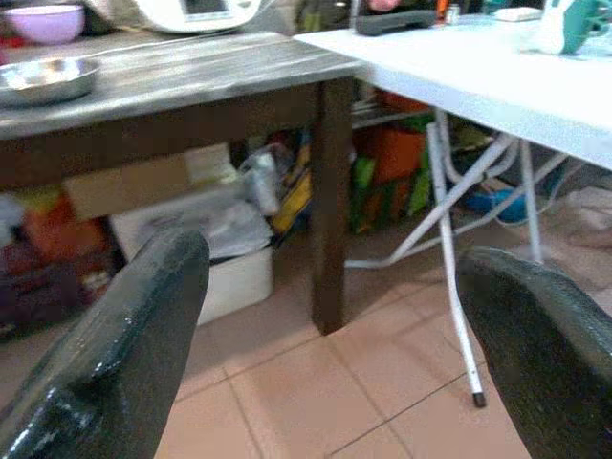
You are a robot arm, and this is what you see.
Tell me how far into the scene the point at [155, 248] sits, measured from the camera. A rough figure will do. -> 83 millimetres
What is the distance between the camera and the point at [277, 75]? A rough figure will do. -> 612 millimetres
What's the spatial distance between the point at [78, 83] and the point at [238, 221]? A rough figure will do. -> 588 millimetres
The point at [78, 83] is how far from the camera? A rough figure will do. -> 512 millimetres
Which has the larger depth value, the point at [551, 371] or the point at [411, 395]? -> the point at [411, 395]
